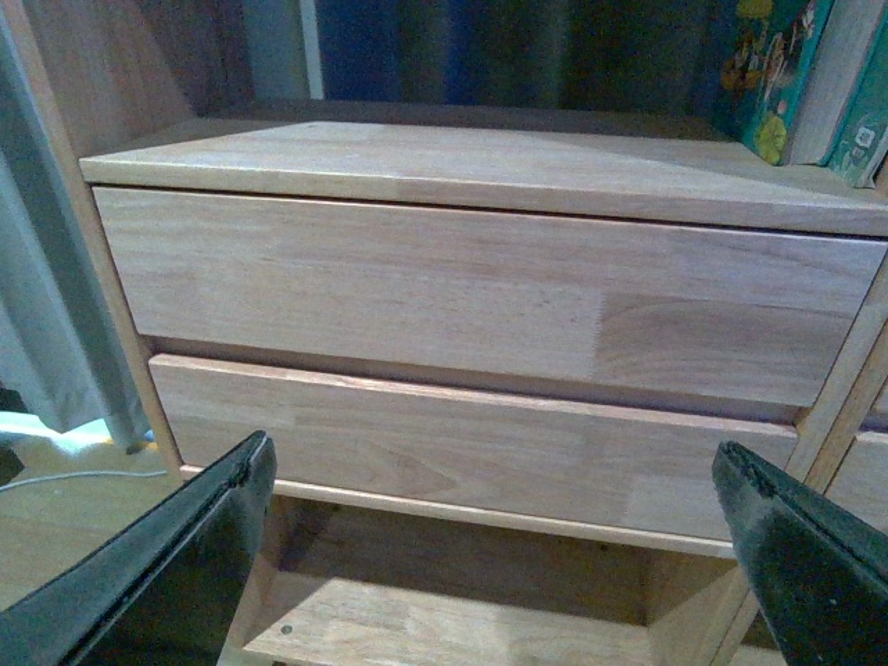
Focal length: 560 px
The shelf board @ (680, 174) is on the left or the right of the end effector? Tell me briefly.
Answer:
The shelf board @ (680, 174)? right.
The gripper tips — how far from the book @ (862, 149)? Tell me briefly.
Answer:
That's about 0.402 m.
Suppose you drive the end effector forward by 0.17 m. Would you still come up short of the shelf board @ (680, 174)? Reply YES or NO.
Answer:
YES
